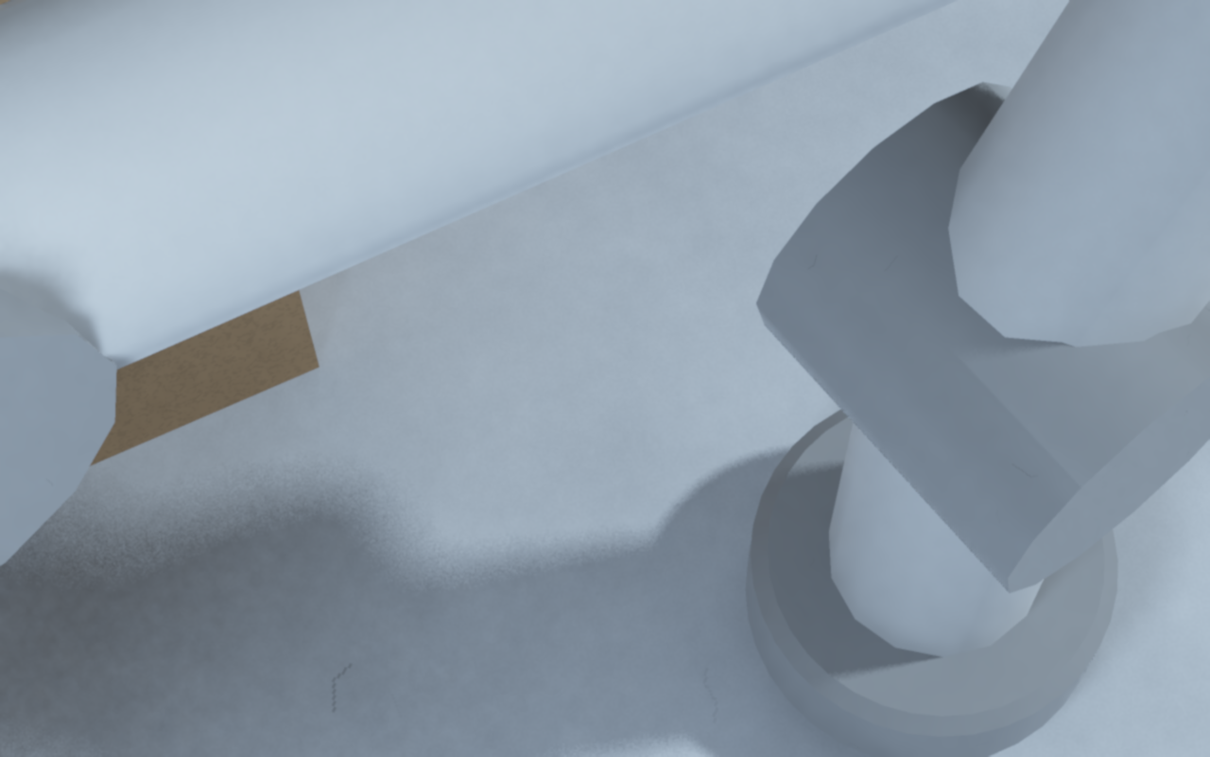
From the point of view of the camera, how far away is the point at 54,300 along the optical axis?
34.4 centimetres

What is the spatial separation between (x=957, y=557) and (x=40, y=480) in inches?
9.76

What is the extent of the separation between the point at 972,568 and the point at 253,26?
0.272 metres

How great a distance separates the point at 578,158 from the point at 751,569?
28.5 centimetres

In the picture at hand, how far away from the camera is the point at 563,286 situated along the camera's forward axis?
702mm

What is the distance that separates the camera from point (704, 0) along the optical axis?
34.7 cm

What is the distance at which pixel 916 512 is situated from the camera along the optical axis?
546 millimetres

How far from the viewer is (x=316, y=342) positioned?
0.696m

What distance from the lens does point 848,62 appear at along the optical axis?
2.395ft

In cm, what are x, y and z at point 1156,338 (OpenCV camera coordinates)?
(10.3, -0.8, 47.7)

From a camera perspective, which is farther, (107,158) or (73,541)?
(73,541)

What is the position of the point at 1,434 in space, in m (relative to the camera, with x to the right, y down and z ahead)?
(-0.084, 0.008, 0.353)

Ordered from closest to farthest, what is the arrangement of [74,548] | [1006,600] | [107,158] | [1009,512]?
1. [107,158]
2. [1009,512]
3. [1006,600]
4. [74,548]

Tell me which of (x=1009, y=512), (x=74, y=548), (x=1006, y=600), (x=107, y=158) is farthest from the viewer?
(x=74, y=548)

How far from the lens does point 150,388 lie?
0.658 meters

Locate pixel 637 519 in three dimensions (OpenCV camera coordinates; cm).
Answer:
(0.9, 3.7, 67.5)

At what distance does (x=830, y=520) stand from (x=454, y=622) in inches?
4.06

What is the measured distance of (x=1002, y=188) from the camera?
47.0 cm

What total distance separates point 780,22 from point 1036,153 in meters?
0.120

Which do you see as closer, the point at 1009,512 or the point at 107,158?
the point at 107,158

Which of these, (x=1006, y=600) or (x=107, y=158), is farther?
(x=1006, y=600)

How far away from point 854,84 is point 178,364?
21.1 cm

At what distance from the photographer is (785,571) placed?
632 mm
